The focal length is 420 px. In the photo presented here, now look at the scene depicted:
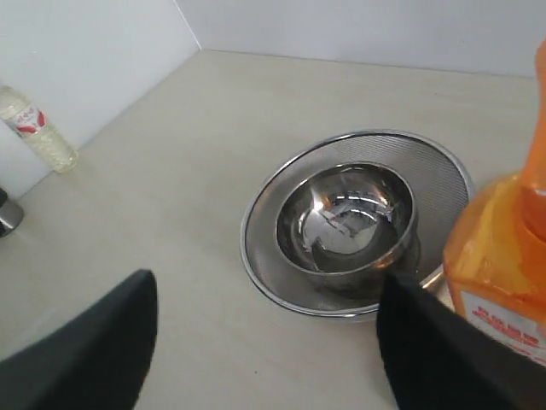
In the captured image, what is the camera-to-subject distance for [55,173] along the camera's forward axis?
90.9cm

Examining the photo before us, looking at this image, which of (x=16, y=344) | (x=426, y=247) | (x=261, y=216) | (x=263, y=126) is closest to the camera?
(x=426, y=247)

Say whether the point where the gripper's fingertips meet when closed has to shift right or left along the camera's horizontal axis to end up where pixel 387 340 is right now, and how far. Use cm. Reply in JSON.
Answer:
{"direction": "right", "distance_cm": 3.2}

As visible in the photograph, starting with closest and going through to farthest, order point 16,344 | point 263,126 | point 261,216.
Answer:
1. point 261,216
2. point 16,344
3. point 263,126

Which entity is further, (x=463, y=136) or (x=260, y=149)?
(x=260, y=149)

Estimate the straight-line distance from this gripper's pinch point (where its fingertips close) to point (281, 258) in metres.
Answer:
0.30

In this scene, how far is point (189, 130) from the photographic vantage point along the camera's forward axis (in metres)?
0.80

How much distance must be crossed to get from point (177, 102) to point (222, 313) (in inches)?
22.80

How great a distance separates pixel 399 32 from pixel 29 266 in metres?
0.68

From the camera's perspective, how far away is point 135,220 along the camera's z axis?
660 millimetres

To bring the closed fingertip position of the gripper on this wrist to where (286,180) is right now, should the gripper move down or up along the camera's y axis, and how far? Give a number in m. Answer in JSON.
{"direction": "up", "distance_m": 0.038}

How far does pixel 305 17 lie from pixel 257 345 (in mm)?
552

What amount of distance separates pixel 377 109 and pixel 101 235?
18.37 inches

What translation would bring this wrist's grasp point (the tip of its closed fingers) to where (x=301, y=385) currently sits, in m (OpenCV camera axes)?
(0.026, 0.142, 0.250)

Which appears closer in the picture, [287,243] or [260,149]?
[287,243]

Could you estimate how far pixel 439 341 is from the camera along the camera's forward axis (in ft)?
0.28

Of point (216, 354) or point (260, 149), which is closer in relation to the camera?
point (216, 354)

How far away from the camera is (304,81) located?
757 millimetres

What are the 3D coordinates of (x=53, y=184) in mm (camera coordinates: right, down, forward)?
(-451, -3, 875)

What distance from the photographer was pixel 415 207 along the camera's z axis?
38.0cm

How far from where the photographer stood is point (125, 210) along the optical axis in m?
0.69

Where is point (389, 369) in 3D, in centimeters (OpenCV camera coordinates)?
(3.1, 4.9, 11.2)

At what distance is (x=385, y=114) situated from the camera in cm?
59.5

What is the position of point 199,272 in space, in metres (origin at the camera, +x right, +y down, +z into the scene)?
(-0.090, 0.106, 0.521)

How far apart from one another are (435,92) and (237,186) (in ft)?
1.00

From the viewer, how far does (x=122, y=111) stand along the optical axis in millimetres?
985

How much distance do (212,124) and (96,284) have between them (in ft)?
1.14
